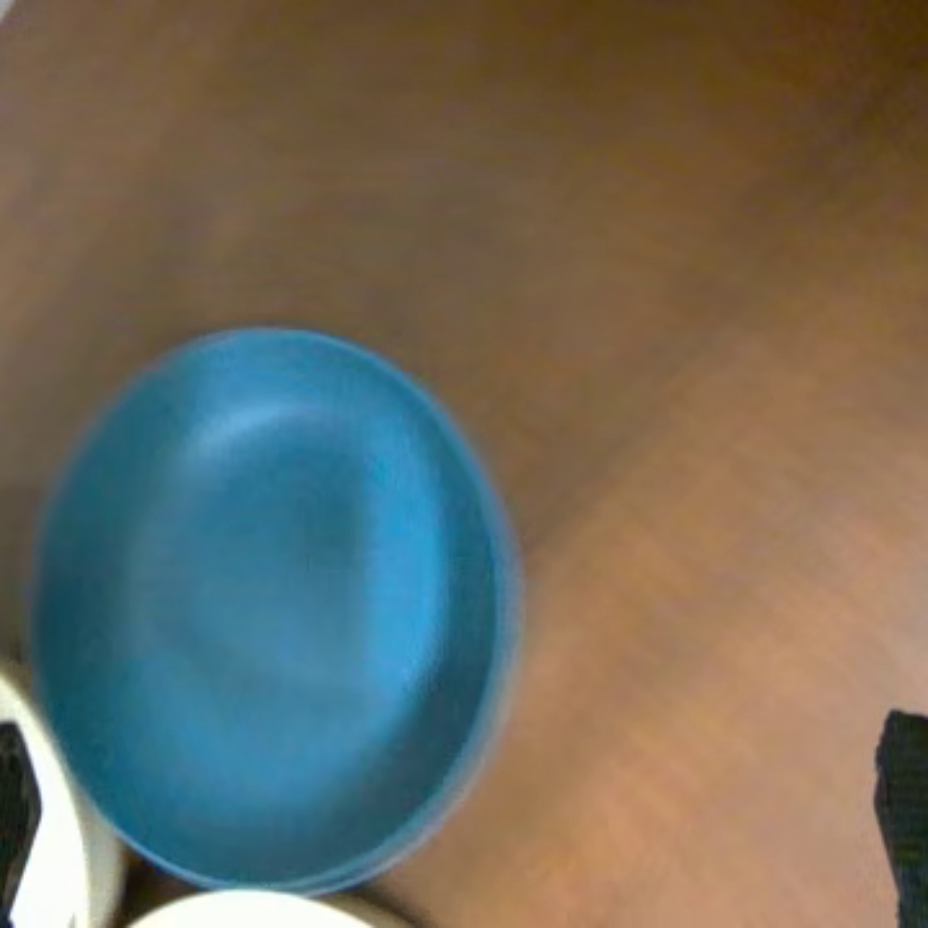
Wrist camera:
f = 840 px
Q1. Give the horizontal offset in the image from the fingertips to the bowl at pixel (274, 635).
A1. left: 0.069 meters

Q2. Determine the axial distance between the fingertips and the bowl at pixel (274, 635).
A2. 0.218 meters

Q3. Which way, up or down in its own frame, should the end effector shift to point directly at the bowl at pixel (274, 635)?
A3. down

